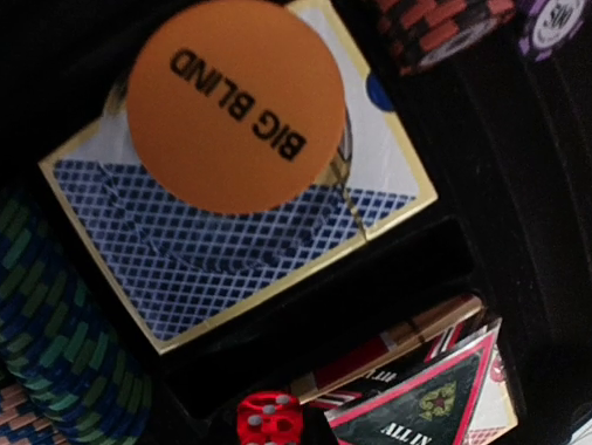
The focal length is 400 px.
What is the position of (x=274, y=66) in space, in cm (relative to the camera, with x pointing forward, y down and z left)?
(8.2, -3.4, 0.4)

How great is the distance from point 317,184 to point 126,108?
0.049 meters

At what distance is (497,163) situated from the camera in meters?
0.124

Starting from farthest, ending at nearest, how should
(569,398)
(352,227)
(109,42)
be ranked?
(569,398) → (352,227) → (109,42)

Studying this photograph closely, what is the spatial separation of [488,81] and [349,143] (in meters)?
0.058

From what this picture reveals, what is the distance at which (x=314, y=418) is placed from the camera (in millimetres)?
80

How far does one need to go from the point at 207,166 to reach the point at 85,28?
4.5cm

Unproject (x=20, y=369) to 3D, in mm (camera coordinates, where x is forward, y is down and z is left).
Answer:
(87, 41, 76)

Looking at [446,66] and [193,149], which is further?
[446,66]

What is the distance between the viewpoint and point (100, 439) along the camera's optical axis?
0.092 m

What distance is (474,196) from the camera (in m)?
0.126

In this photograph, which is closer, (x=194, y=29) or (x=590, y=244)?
(x=194, y=29)

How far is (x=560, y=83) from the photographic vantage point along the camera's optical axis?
0.399 ft

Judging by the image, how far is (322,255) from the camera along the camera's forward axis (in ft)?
0.342

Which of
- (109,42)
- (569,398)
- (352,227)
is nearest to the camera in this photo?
(109,42)

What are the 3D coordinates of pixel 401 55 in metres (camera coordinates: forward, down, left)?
(0.094, -0.042, -0.027)

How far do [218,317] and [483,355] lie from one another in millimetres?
77

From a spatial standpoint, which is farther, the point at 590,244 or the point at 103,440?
the point at 590,244

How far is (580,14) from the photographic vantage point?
0.331 feet

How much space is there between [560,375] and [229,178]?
5.97 inches

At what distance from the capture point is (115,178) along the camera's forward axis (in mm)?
92

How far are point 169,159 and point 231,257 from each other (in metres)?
0.029

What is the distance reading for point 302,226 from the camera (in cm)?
9.9
